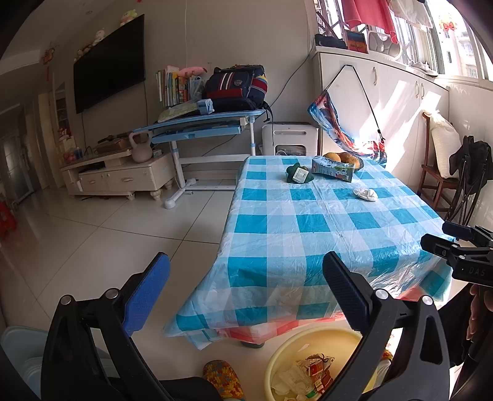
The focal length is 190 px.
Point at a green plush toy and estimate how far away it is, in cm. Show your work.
Location: (293, 177)
Edges: (286, 172), (311, 172)
Apparent size = 311 - 286 = 25 px
Physical size ~ 6.5 cm
Depth = focal length * physical size / apparent size = 190 * 6.5 / 25 = 49.4 cm
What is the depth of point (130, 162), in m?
1.32
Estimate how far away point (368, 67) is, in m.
0.78
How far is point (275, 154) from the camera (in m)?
1.23
